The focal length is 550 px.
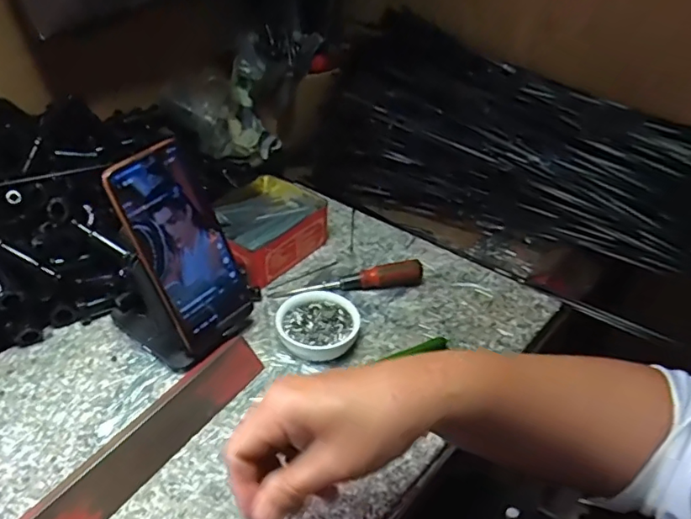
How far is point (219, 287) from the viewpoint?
0.48m

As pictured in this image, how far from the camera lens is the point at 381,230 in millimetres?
656

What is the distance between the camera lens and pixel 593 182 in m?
0.65

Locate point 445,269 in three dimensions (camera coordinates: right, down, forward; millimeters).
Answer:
(102, 13, 601)

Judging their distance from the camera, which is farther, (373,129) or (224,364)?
(373,129)

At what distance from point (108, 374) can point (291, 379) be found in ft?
0.81

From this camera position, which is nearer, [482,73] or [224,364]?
[224,364]

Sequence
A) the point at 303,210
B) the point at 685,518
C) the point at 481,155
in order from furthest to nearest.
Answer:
the point at 481,155
the point at 303,210
the point at 685,518

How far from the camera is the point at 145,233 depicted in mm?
422

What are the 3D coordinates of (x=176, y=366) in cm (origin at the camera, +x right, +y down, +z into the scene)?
(-14.9, 9.4, 46.4)

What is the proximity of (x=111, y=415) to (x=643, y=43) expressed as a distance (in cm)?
83.6

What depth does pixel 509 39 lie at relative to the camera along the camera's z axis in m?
0.86

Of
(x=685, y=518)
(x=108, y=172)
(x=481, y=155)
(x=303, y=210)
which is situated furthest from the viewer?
(x=481, y=155)

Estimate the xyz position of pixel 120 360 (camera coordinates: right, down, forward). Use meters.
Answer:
(-0.204, 0.091, 0.473)

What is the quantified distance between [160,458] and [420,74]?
0.59 m

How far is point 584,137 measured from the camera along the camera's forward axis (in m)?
0.69

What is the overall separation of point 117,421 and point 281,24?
593mm

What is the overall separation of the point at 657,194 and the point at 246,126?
0.55 metres

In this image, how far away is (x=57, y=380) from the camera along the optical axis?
451mm

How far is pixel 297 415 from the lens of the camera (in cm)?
27.7

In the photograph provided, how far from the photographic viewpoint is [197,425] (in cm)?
42.3

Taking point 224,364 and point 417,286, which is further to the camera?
point 417,286

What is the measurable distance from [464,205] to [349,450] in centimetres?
47.0
